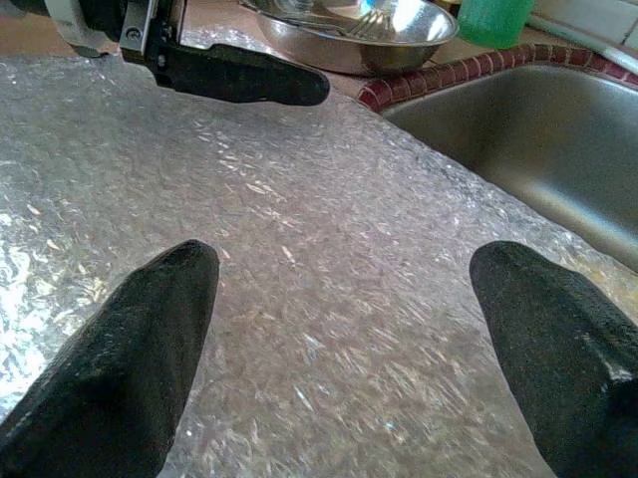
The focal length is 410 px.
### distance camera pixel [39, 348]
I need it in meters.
0.103 metres

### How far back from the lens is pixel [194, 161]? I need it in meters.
0.163 metres

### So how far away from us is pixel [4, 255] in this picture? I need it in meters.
0.123 metres

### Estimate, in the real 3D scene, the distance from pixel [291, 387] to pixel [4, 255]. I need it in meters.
0.098 metres

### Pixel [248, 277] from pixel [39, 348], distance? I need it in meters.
0.057 metres

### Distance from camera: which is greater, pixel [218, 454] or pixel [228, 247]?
pixel [228, 247]

